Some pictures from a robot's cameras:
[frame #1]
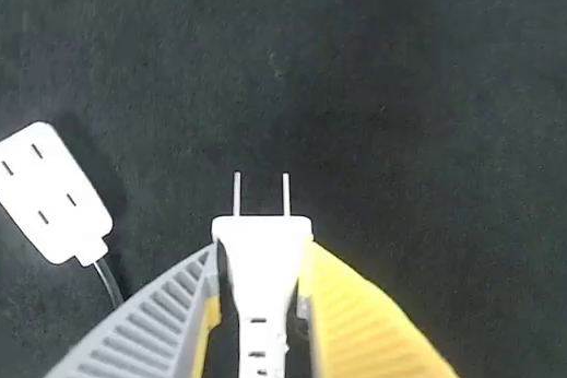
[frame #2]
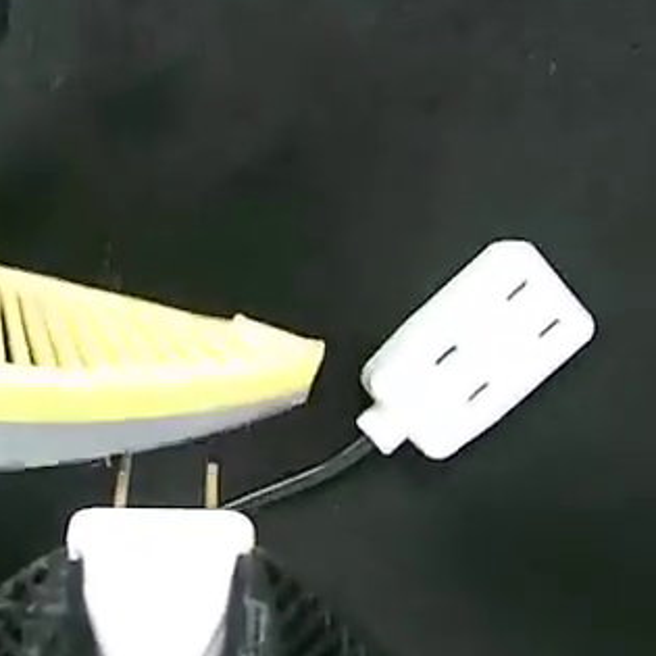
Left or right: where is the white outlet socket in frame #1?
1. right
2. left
2
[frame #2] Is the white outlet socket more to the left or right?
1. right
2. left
1
